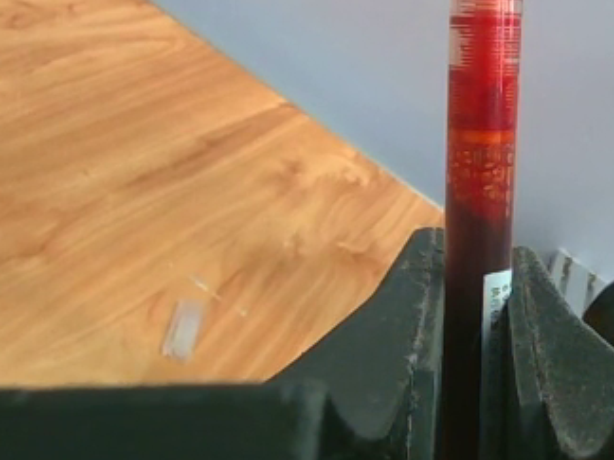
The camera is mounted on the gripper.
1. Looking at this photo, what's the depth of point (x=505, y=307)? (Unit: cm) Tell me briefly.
The range from the camera to point (x=505, y=307) is 10.9 cm.
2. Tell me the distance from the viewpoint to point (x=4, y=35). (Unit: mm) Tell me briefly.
The range from the camera to point (x=4, y=35) is 629 mm.
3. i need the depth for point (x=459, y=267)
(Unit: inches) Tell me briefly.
Along the camera's viewing axis, point (x=459, y=267) is 4.3 in out.
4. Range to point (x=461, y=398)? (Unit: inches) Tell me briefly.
The range from the camera to point (x=461, y=398) is 4.4 in.
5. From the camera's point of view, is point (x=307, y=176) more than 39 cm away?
yes
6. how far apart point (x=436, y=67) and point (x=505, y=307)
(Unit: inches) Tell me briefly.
Point (x=436, y=67) and point (x=505, y=307) sit about 28.3 in from each other.
